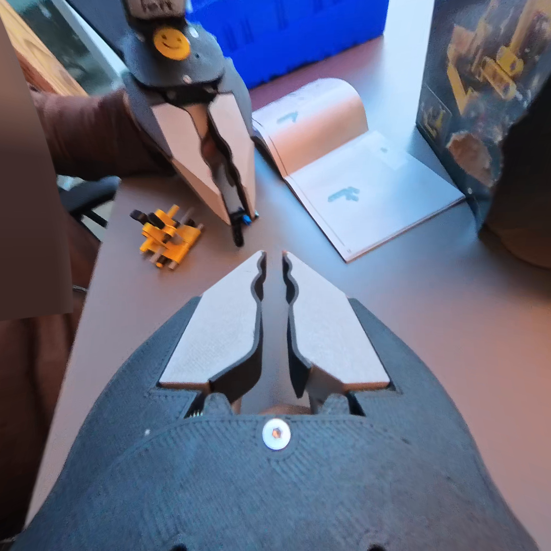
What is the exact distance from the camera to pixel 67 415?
188mm

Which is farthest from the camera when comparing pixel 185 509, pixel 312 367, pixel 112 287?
pixel 112 287

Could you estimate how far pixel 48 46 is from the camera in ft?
10.13

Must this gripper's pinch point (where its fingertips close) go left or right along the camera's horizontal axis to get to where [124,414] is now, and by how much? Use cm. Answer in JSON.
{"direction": "left", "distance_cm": 3.6}

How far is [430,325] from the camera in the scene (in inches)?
5.65

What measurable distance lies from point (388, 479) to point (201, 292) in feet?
0.61

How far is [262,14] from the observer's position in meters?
0.29

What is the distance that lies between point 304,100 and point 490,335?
253 millimetres

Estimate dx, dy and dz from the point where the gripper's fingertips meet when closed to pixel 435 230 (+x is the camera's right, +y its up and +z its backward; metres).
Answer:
(0.118, 0.019, -0.018)

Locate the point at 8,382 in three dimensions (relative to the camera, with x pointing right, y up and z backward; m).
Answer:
(-0.249, -0.099, -0.215)

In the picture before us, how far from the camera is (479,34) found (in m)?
0.13

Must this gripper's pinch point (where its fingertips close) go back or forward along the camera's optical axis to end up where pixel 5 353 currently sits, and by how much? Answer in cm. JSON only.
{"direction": "forward", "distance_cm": 6.5}

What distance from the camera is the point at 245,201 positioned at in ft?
0.63

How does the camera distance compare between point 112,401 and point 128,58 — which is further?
point 128,58

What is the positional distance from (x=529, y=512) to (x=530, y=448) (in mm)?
25

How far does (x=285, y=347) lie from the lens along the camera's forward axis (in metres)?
0.16

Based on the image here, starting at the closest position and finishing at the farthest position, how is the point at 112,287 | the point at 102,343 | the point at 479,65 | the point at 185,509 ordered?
the point at 185,509, the point at 479,65, the point at 102,343, the point at 112,287

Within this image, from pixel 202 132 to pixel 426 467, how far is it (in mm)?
257

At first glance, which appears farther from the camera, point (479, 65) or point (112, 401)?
point (479, 65)

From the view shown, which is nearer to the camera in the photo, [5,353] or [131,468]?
[131,468]

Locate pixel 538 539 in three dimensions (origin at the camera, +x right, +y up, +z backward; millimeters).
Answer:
(110, -110, -96)

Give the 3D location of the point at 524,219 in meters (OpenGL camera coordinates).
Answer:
(0.160, 0.036, -0.149)

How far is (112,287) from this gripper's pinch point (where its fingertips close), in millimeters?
196

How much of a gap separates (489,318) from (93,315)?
32.4 cm

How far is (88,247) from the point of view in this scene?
1.073 feet

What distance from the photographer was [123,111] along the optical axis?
10.81 inches

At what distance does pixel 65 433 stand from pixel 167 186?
27.1 cm
